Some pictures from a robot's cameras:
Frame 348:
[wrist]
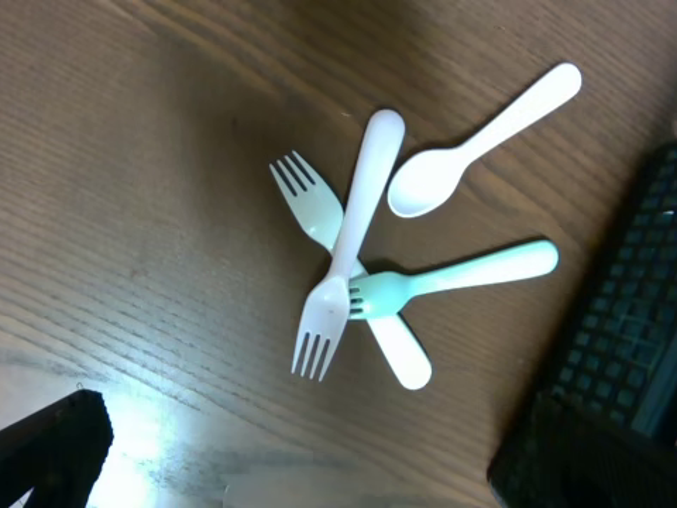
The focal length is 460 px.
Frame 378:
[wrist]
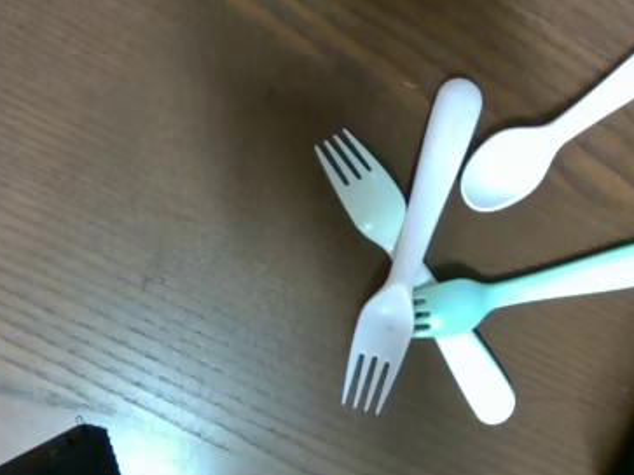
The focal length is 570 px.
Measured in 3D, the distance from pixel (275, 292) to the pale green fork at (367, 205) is 58 millimetres.
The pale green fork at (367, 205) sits 260 millimetres from the camera.
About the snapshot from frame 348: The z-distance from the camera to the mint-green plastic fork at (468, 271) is 291 millimetres.
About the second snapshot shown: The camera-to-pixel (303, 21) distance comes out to 263 millimetres.
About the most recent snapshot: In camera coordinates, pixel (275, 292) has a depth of 262 millimetres.
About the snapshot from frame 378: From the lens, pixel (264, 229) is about 262 millimetres away.
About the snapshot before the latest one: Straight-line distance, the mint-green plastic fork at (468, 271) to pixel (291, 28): 179 millimetres.
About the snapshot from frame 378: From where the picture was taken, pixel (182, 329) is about 258 millimetres away.
